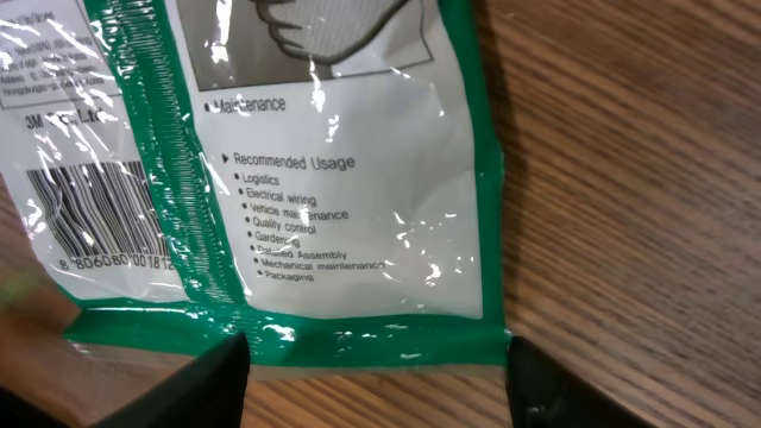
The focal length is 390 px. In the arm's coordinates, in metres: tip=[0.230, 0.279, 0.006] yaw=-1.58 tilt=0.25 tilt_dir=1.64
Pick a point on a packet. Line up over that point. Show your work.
Packet: pixel (252, 161)
Where the gripper would land: (385, 327)
Gap right in the picture ≈ -0.029 m
Gap up in the picture ≈ 0.046 m
Picture right, in the arm's axes = (cos(yaw), sin(yaw)) = (cos(-1.58), sin(-1.58)) = (-0.009, -1.000)
Picture up, in the arm's axes = (-sin(yaw), cos(yaw)) = (1.000, -0.009)
Move = gap right × picture right + gap up × picture up = -0.029 × (-0.009, -1.000) + 0.046 × (1.000, -0.009) = (0.046, 0.029) m
Goal = tip + move = (0.230, 0.279) + (0.046, 0.029) = (0.276, 0.308) m
Length of the move = √(0.046² + 0.029²) = 0.054 m
Lined up before moving (within 0.02 m)? 0.054 ≥ 0.02, so no
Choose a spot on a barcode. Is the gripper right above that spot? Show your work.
Barcode: pixel (101, 219)
Where the gripper would land: (385, 327)
Gap right in the picture ≈ -0.083 m
Gap up in the picture ≈ 0.023 m
Picture right, in the arm's axes = (cos(yaw), sin(yaw)) = (cos(-1.58), sin(-1.58)) = (-0.009, -1.000)
Picture up, in the arm's axes = (-sin(yaw), cos(yaw)) = (1.000, -0.009)
Move = gap right × picture right + gap up × picture up = -0.083 × (-0.009, -1.000) + 0.023 × (1.000, -0.009) = (0.024, 0.083) m
Goal = tip + move = (0.230, 0.279) + (0.024, 0.083) = (0.254, 0.362) m
Length of the move = √(0.024² + 0.083²) = 0.086 m
Lined up (within 0.02 m)? 0.086 ≥ 0.02, so no
